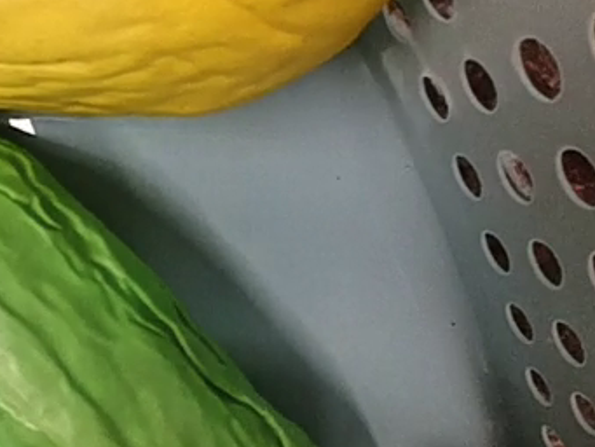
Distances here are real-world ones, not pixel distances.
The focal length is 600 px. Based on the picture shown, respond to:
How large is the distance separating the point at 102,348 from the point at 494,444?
98 millimetres

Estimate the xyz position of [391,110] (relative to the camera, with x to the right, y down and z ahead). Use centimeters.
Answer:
(1.9, -2.3, 12.0)

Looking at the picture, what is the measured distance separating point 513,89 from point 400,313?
2.35 inches

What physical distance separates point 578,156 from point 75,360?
0.074 m

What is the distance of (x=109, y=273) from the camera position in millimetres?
86

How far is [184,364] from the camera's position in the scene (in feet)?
0.286

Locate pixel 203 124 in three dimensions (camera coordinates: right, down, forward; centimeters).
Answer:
(-1.8, -1.9, 11.5)

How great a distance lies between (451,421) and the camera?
0.130m

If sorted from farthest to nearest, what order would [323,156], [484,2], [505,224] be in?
[323,156], [505,224], [484,2]

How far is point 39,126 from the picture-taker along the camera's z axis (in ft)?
0.357

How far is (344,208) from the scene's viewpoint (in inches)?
4.76

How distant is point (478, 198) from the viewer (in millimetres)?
104

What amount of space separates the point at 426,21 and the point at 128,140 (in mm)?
60

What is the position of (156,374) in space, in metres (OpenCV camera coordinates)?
(-0.020, 0.022, 0.084)

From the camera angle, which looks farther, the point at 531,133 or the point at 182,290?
the point at 182,290

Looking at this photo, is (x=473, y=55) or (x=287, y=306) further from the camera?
(x=287, y=306)

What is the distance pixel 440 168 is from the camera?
11.3 centimetres

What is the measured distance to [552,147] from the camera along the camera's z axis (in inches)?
3.06

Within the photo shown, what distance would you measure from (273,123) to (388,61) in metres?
0.026

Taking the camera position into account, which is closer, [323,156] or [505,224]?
[505,224]

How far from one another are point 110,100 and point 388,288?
0.070 metres

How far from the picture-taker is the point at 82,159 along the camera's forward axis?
0.111 m

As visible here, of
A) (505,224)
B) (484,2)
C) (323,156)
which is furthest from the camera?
(323,156)
